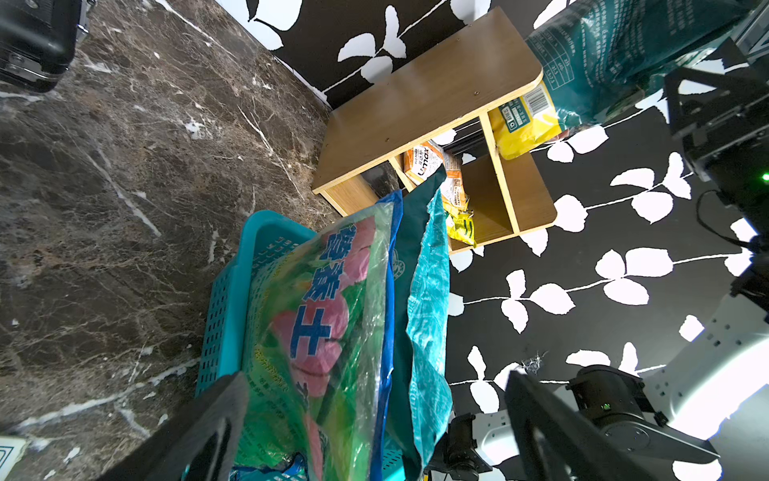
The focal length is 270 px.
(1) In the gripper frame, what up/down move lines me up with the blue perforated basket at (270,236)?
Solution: The gripper should go 1.3 inches down.
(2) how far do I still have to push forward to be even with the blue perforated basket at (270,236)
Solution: Still 6.8 inches.
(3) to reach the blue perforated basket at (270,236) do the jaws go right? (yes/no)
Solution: no
